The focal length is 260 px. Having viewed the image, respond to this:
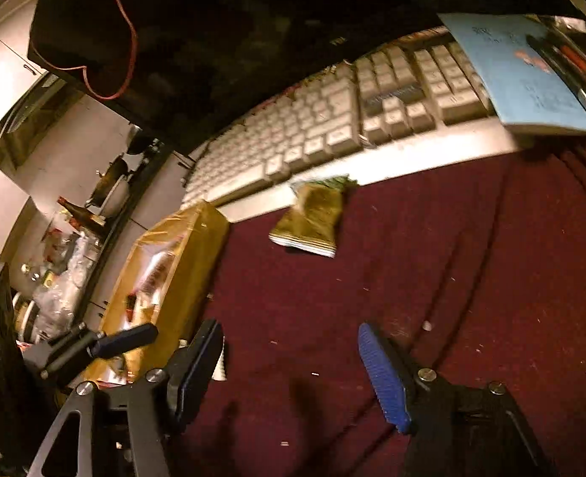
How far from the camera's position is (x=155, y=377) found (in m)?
0.068

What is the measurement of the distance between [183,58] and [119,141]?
142.8cm

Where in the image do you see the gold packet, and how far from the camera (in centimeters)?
(312,223), 17.4 centimeters

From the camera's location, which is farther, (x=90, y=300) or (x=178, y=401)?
(x=90, y=300)

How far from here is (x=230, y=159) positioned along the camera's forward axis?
0.312 m

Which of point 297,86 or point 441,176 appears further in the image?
point 297,86

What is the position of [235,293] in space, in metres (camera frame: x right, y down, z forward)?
(-0.048, 0.046, 0.211)

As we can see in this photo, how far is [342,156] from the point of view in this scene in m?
0.211

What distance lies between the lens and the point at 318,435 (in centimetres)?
10.4

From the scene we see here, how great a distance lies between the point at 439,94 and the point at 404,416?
19.9 centimetres

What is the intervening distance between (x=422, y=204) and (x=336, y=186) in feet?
0.209

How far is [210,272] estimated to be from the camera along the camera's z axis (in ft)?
0.809

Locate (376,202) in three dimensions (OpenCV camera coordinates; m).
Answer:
(0.056, -0.025, 0.170)

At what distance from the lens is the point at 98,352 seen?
0.458 feet

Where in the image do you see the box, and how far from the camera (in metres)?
(193, 235), 0.240 metres

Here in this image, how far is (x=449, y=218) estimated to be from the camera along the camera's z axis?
128 millimetres

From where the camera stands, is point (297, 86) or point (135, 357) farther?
point (297, 86)

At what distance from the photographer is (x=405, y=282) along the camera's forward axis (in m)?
0.126

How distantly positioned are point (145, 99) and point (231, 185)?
0.242 metres
